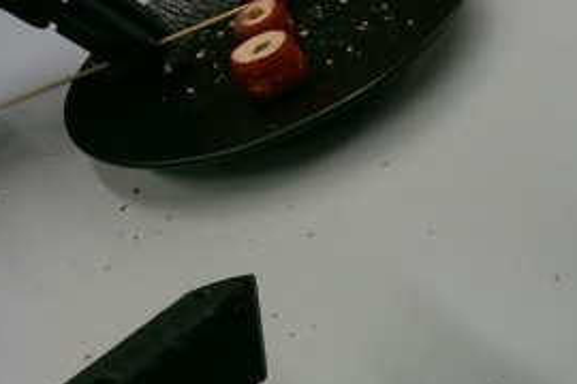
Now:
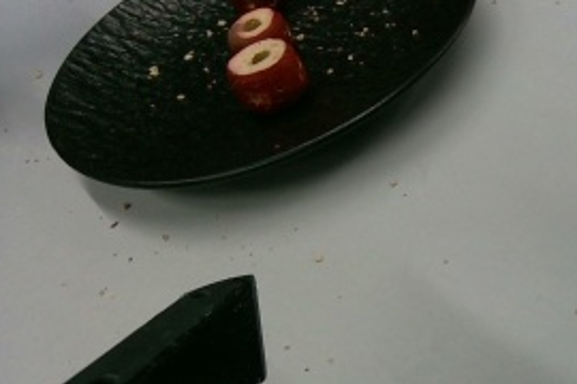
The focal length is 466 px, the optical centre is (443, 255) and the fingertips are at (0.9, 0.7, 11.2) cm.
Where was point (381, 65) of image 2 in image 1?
[377, 53]
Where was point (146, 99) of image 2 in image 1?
[158, 92]
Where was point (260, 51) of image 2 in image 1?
[262, 42]
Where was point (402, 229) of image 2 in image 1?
[392, 205]
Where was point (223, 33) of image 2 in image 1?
[232, 31]
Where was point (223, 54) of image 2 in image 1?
[231, 50]
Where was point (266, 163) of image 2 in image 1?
[261, 141]
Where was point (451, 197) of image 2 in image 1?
[440, 174]
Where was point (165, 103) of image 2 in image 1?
[176, 96]
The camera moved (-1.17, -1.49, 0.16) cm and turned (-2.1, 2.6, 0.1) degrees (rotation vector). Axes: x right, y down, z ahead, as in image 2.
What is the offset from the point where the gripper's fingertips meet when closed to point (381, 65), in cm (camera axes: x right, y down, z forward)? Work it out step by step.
In image 1: (377, 53)
Lens distortion: small
Corrected for the turn = (377, 53) rotated by (2.1, -2.6, -0.1) degrees = (354, 31)
Shift in y = 31 - 65 = -34 px
Pixels from centre = 31 - 255 = -224 px
Depth = (focal length * move down - pixels from centre * move ahead) / shift = (466 * (-1.49) - (-224) * 0.16) / (-34) = (-694.34 - (-35.84)) / (-34) = -658.5 / (-34) = 19.4 cm
Right of the camera = (x - centre x) * depth / focal length = (381 - 443) * 19.4 / 466 = -2.6 cm
Down from the camera = (y - centre y) * depth / focal length = (65 - 255) * 19.4 / 466 = -7.9 cm
Offset = (right, down, depth) - fingertips = (-2.6, -7.9, 19.4) - (0.9, 0.7, 11.2) = (-3.5, -8.6, 8.2) cm
Between the fingers? no
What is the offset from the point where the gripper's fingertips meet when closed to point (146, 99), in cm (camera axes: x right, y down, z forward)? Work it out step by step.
In image 1: (158, 92)
Lens distortion: small
Corrected for the turn = (158, 92) rotated by (2.1, -2.6, -0.1) degrees = (123, 68)
Shift in y = 68 - 99 = -31 px
Pixels from centre = 68 - 255 = -187 px
Depth = (focal length * move down - pixels from centre * move ahead) / shift = (466 * (-1.49) - (-187) * 0.16) / (-31) = (-694.34 - (-29.92)) / (-31) = -664.42 / (-31) = 21.4 cm
Right of the camera ~ -13.8 cm
Down from the camera ~ -7.3 cm
Offset = (right, down, depth) - fingertips = (-13.8, -7.3, 21.4) - (0.9, 0.7, 11.2) = (-14.7, -8.0, 10.2) cm
Between the fingers? no
